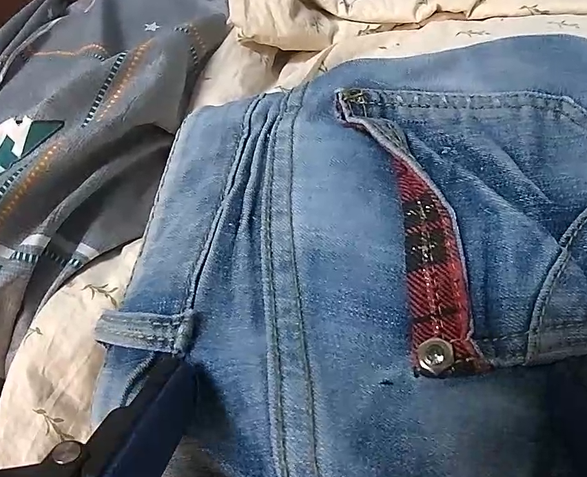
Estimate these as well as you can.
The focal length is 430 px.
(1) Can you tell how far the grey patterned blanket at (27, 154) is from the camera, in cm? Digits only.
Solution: 24.9
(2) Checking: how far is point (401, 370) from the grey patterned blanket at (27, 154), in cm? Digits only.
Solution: 27.0
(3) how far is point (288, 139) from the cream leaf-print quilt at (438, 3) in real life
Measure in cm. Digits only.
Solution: 23.5
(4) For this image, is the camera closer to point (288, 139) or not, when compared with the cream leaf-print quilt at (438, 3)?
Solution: yep
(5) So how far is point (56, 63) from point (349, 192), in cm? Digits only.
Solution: 31.8
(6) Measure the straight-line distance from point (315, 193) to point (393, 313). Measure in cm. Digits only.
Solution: 5.8
